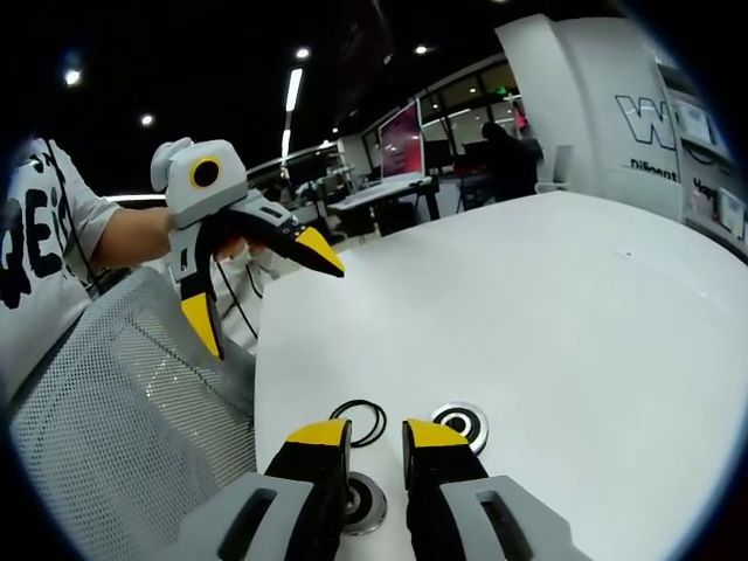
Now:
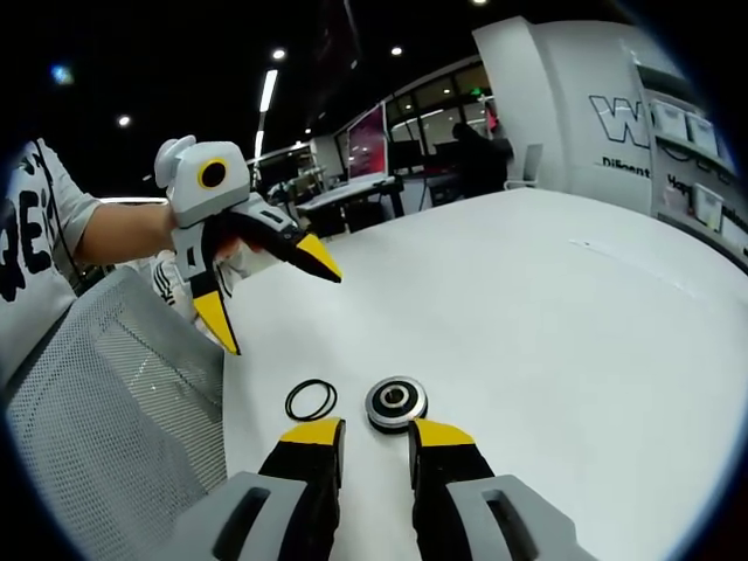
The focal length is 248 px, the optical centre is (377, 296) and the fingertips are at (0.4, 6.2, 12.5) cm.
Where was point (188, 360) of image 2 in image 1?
[214, 366]
